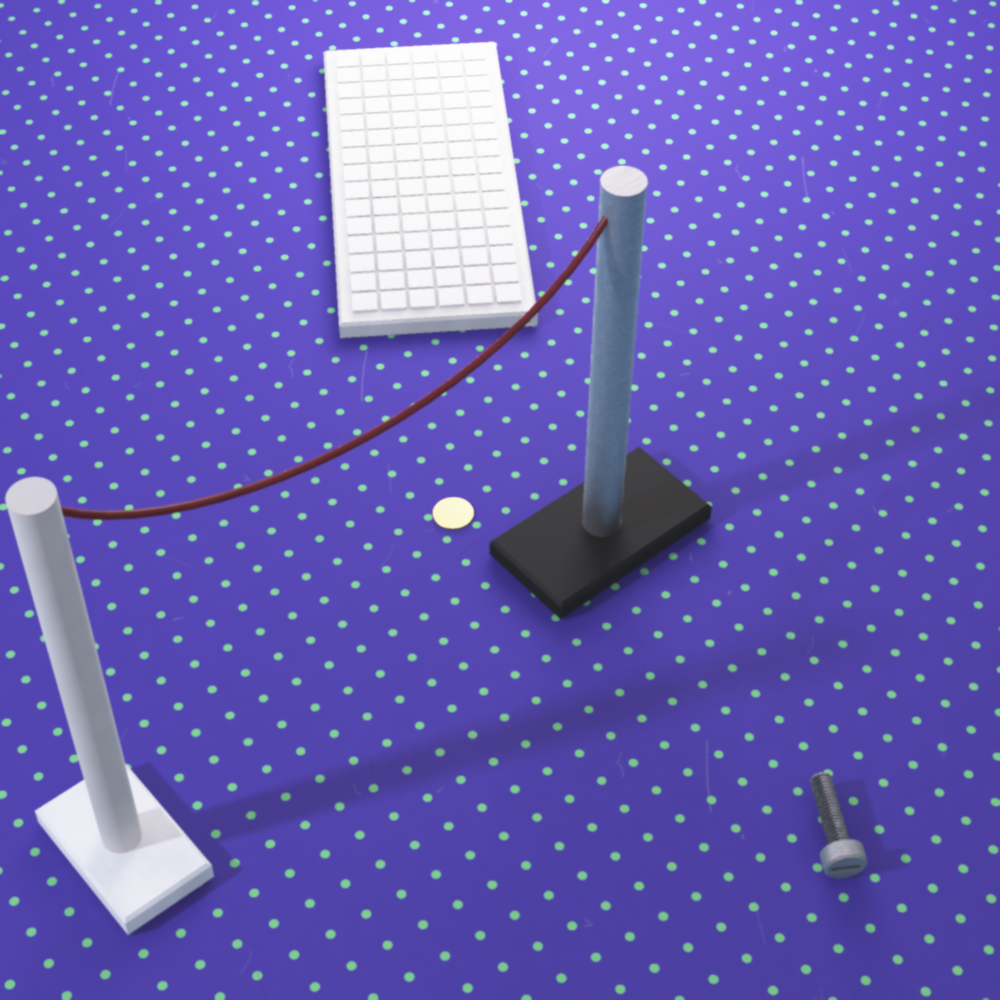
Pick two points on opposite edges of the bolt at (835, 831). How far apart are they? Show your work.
True size ≈ 5.8 cm
Opposite edges: (819, 773), (848, 876)
Size in the image = √((848 - 819)² + (876 - 773)²) = 107 px
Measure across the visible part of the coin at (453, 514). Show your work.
True size ≈ 2.4 cm
Opposite edges: (433, 514), (473, 514)
Size in the image = 473 - 433 = 40 px
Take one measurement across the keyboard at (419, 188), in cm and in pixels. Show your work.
True size ≈ 12.8 cm
Opposite edges: (332, 194), (516, 183)
Size in the image = √((516 - 332)² + (194 - 183)²) = 184 px
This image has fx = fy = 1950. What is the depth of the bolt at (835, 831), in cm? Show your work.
Distance from the camera = focal length · true size / size in the image = 1950 · 5.8 / 107 = 105.7 cm
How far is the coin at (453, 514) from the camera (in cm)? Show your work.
Distance from the camera = focal length · true size / size in the image = 1950 · 2.4 / 40 = 117.0 cm
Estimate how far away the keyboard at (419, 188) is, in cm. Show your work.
Distance from the camera = focal length · true size / size in the image = 1950 · 12.8 / 184 = 135.7 cm
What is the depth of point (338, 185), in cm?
136.3
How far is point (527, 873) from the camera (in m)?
1.016
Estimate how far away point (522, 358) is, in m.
1.269
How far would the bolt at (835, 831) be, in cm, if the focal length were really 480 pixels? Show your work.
Distance from the camera = focal length · true size / size in the image = 480 · 5.8 / 107 = 26.0 cm
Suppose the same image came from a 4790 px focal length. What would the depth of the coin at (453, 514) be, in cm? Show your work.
Distance from the camera = focal length · true size / size in the image = 4790 · 2.4 / 40 = 287.4 cm
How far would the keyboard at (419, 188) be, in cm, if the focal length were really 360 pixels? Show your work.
Distance from the camera = focal length · true size / size in the image = 360 · 12.8 / 184 = 25.0 cm
